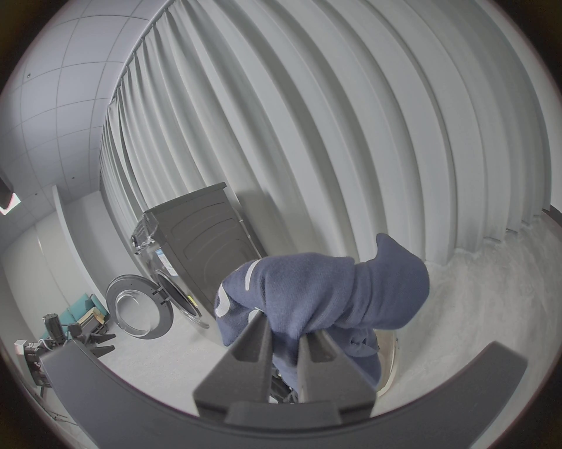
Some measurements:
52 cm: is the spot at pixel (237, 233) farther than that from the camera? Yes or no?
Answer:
Yes.
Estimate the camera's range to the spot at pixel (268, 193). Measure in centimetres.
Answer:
83.9 cm.
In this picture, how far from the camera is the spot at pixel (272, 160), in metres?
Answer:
0.744 m.
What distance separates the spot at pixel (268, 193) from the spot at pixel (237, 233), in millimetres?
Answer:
282 mm.
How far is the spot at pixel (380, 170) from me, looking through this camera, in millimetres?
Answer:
605 mm.
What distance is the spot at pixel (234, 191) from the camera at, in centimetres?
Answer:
86.0 cm.
